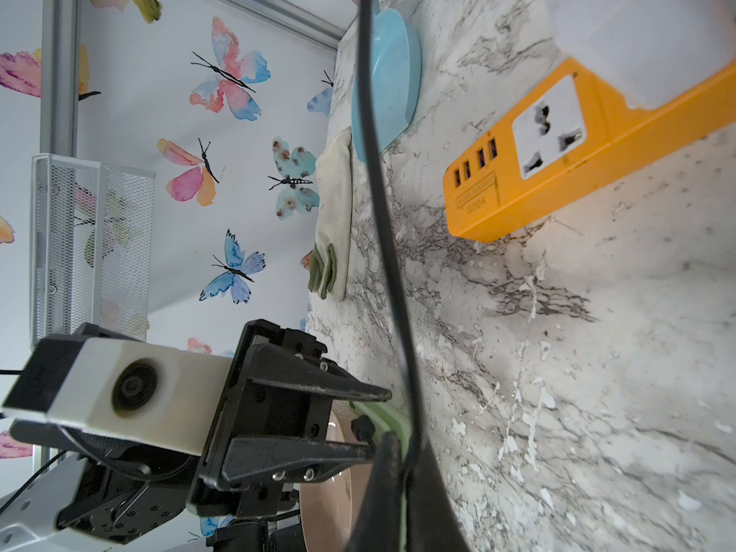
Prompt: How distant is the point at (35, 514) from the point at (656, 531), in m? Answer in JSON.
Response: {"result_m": 0.355}

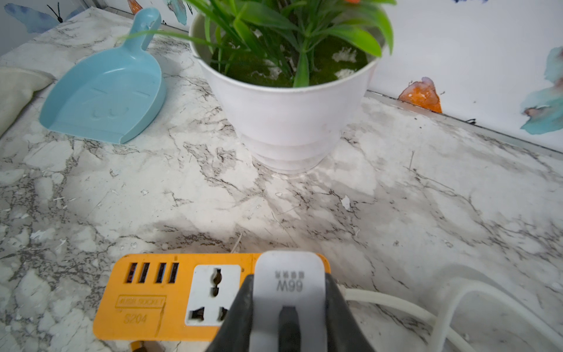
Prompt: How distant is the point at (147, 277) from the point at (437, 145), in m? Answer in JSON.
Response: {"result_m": 0.295}

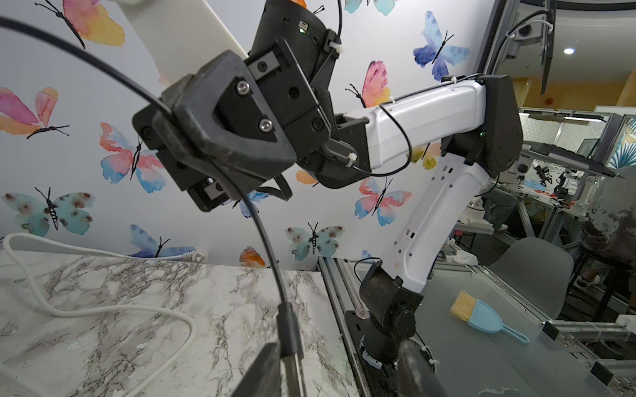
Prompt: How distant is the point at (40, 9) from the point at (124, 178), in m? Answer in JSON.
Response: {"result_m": 0.290}

